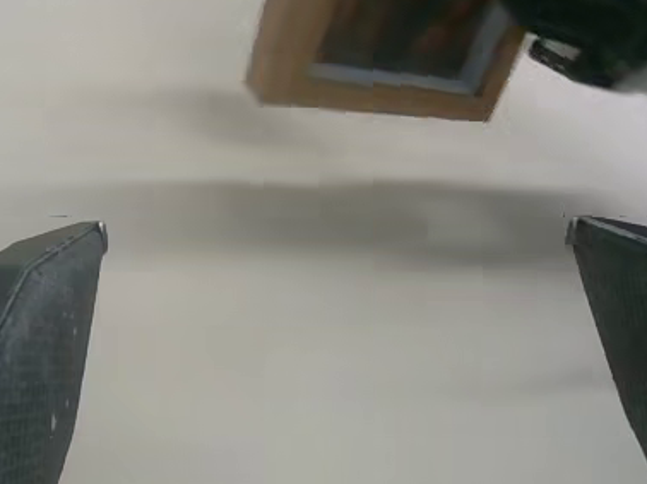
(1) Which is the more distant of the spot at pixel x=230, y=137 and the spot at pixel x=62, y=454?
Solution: The spot at pixel x=230, y=137.
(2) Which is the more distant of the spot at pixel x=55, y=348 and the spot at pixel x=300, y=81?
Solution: The spot at pixel x=300, y=81.
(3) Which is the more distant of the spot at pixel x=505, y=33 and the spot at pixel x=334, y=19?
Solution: The spot at pixel x=505, y=33.
